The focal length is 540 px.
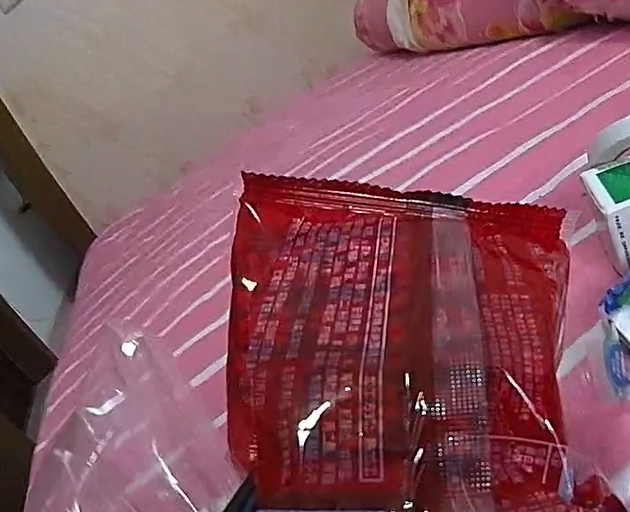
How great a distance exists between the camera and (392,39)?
1015mm

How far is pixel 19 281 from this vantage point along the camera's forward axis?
297.9cm

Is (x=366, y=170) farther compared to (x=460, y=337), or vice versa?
(x=366, y=170)

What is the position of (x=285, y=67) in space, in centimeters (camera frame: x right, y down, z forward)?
(-11.2, -56.7, 157.5)

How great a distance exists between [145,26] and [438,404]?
5.194ft

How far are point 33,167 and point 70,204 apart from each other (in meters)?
0.166

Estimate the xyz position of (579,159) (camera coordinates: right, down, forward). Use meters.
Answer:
(0.180, -0.073, 0.343)

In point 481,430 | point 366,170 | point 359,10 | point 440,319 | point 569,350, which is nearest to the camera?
point 481,430

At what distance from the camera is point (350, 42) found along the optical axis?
1.603 metres

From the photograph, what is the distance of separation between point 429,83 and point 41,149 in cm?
120.5

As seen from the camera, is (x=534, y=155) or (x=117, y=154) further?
(x=117, y=154)

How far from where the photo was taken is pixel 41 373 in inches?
104.01

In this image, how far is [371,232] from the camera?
5.84 inches

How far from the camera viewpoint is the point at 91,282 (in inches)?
36.40

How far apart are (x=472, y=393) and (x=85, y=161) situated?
1.580 m

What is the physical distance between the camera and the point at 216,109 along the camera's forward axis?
5.090ft

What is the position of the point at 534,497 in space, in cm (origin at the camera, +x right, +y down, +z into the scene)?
(4.2, 4.8, 9.3)

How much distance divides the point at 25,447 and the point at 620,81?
7.105ft

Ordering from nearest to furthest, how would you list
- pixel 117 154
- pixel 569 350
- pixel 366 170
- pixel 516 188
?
1. pixel 569 350
2. pixel 516 188
3. pixel 366 170
4. pixel 117 154

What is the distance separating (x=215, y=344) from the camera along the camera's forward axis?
1.352 feet

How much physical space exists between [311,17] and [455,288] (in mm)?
1594

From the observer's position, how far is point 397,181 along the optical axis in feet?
1.547

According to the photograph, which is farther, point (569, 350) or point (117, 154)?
point (117, 154)
